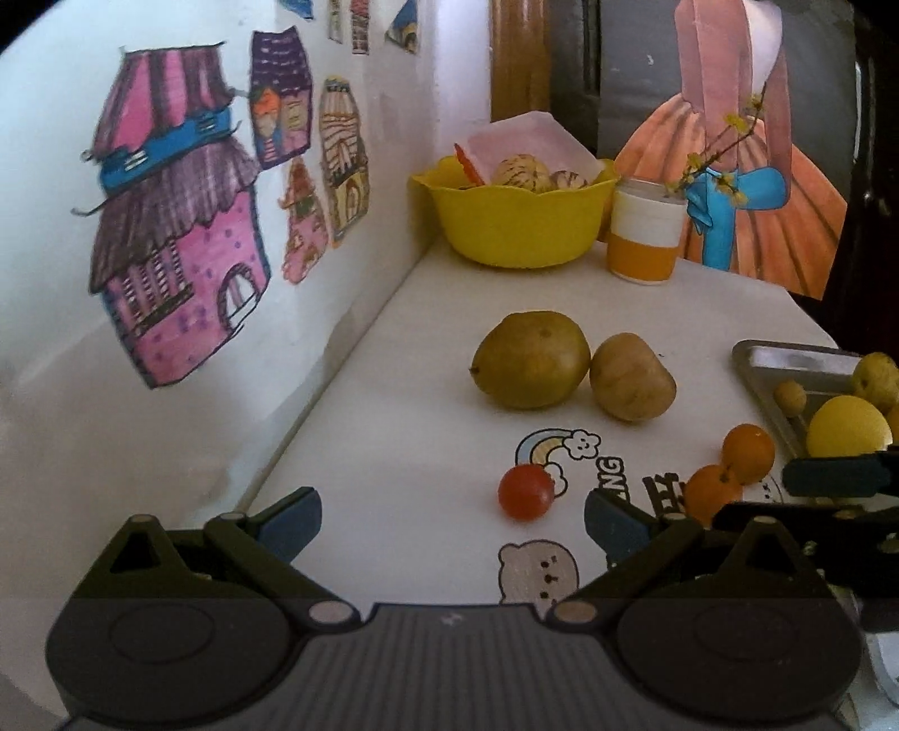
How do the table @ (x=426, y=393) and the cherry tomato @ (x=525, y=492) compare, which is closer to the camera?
The cherry tomato.
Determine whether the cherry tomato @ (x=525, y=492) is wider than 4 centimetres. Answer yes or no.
No.
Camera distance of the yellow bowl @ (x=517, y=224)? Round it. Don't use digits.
Thirty-five centimetres.
